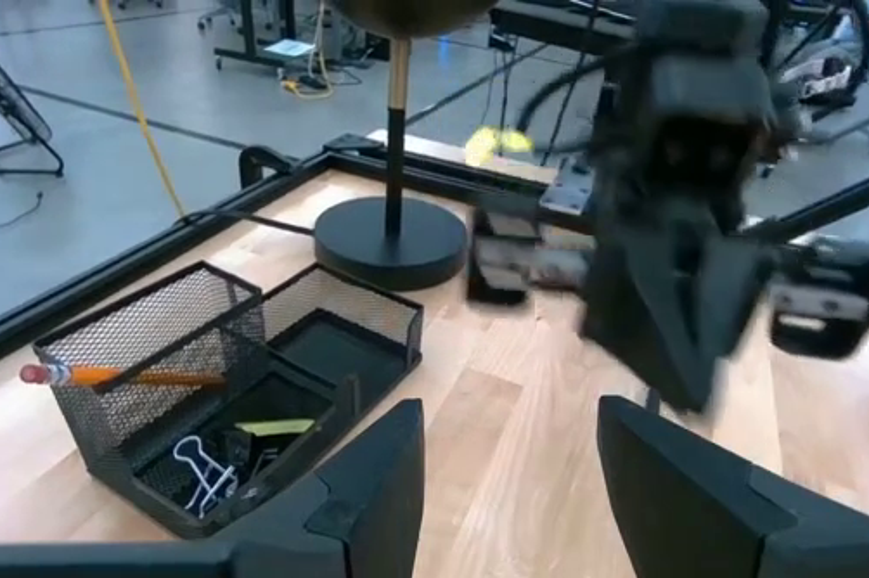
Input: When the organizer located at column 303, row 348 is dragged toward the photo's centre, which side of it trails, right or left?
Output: left
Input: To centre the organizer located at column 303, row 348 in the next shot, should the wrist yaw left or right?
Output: left
